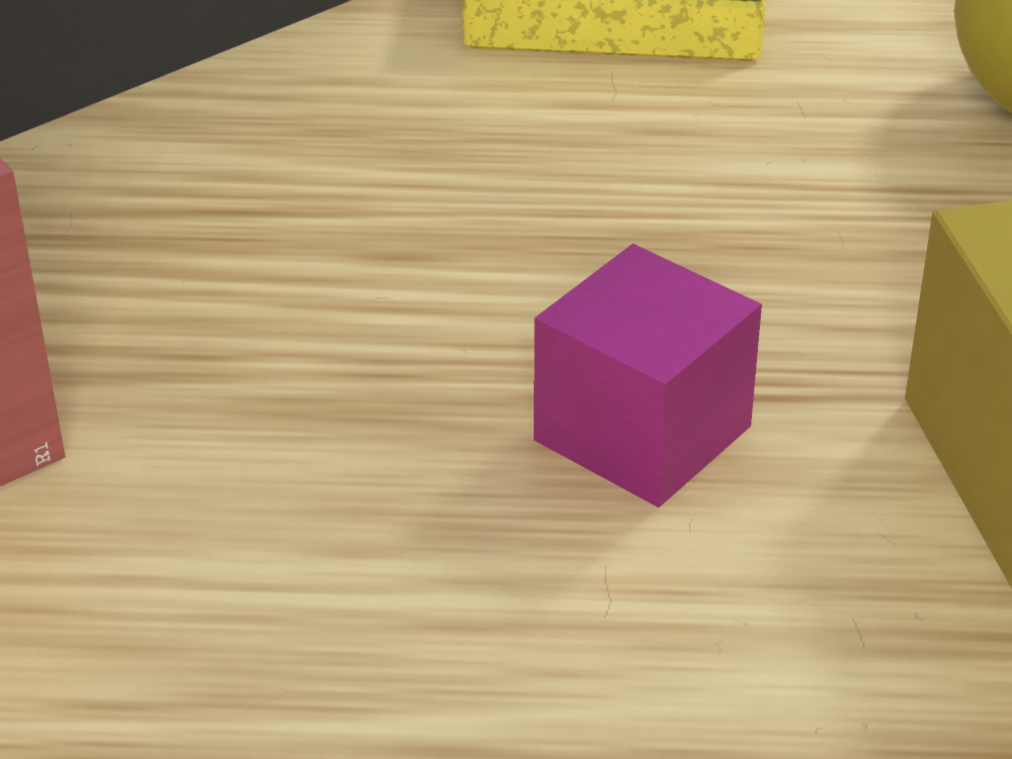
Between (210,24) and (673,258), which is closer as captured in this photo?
(673,258)

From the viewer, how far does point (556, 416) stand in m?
0.484

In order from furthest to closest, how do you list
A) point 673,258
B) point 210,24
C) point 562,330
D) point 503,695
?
point 210,24 → point 673,258 → point 562,330 → point 503,695

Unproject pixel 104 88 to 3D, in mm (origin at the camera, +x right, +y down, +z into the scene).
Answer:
(-112, -81, 604)

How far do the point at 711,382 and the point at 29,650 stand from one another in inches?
6.12

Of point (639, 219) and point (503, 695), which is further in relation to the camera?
point (639, 219)

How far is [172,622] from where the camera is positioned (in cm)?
45.1

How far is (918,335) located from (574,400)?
0.080 m

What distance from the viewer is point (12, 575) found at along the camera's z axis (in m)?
0.461

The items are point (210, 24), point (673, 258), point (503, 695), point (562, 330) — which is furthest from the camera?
point (210, 24)

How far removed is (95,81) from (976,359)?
0.270 meters

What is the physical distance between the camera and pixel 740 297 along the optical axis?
47.6 centimetres

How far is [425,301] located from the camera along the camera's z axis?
0.534 meters

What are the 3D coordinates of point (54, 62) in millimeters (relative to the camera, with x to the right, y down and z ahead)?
(-123, -86, 589)

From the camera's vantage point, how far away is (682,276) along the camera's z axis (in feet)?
1.583

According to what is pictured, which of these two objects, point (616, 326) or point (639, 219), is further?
point (639, 219)

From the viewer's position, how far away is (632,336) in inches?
18.34

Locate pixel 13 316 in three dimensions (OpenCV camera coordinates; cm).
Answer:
(-10.5, -1.3, 45.9)

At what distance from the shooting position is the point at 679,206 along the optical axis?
56.5cm

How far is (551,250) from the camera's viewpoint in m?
0.550

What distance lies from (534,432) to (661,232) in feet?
0.287

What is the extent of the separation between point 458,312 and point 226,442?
0.232 ft

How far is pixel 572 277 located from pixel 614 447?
7.8 centimetres
